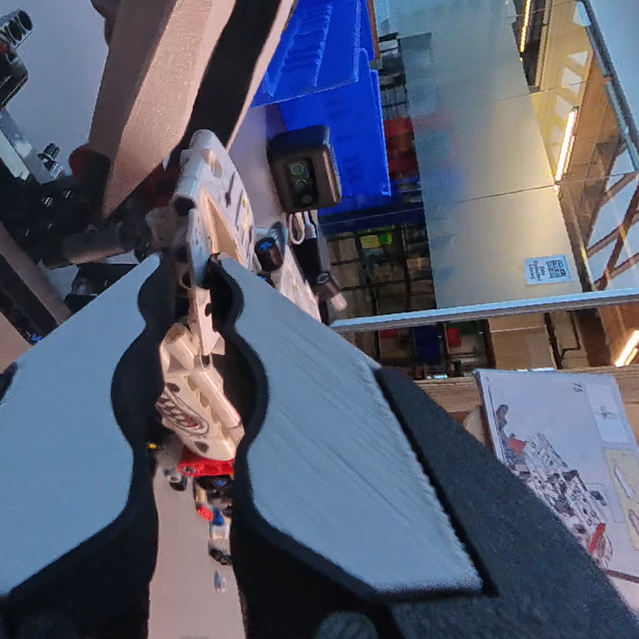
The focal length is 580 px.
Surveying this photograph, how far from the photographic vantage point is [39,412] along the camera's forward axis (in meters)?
0.080

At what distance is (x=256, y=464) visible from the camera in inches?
3.10

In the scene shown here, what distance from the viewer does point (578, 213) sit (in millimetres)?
4706

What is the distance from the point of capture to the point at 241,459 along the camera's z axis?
7.9cm

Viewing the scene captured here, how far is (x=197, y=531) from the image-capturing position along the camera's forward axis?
29.8 cm

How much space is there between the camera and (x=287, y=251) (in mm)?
195

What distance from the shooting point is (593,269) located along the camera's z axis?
450.1 centimetres

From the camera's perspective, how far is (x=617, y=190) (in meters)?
4.714
